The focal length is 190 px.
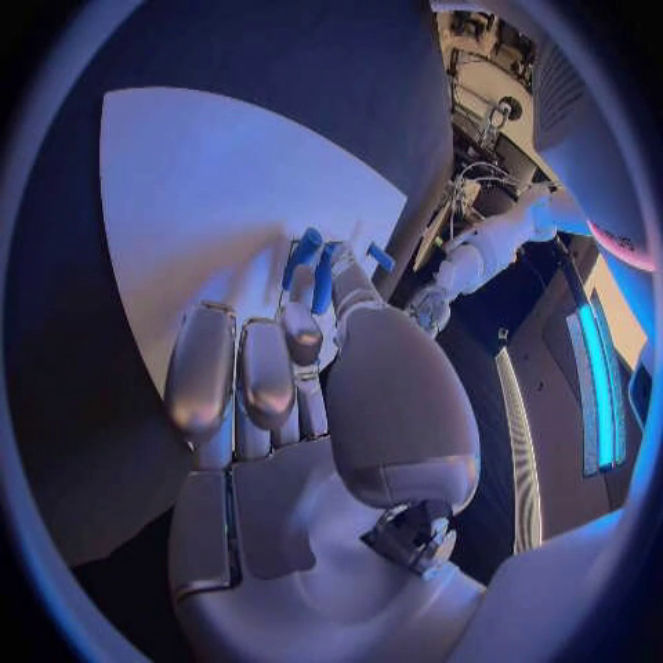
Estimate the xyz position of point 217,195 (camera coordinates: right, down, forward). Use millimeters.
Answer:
(-61, -61, 83)

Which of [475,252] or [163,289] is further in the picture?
[475,252]

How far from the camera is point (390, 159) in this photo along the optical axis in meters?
0.189

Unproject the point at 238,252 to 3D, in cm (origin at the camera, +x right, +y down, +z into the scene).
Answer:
(-6.1, -4.4, 11.5)

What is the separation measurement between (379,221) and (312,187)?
0.518 feet

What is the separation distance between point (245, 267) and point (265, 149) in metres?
0.067

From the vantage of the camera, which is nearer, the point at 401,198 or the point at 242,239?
the point at 242,239

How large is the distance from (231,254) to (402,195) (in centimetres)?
29.7

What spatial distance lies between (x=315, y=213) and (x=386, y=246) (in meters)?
0.246

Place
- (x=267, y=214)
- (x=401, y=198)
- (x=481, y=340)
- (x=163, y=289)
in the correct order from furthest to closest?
(x=481, y=340)
(x=401, y=198)
(x=267, y=214)
(x=163, y=289)

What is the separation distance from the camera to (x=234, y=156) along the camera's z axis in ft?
0.252

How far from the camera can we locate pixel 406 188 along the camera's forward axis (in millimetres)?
274

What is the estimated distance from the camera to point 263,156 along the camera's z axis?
0.089 metres

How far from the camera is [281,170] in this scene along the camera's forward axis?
0.104 m

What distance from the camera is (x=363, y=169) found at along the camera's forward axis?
0.164m

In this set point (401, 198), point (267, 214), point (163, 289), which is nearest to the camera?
point (163, 289)

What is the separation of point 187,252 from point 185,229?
11 mm

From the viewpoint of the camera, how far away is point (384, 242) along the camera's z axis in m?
0.318

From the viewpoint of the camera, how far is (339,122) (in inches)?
4.33

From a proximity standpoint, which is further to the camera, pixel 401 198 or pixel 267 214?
pixel 401 198

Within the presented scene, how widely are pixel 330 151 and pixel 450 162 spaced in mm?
584

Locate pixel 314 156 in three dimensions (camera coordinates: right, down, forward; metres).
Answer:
(-0.009, -0.104, 0.115)

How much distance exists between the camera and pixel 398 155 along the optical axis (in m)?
0.197
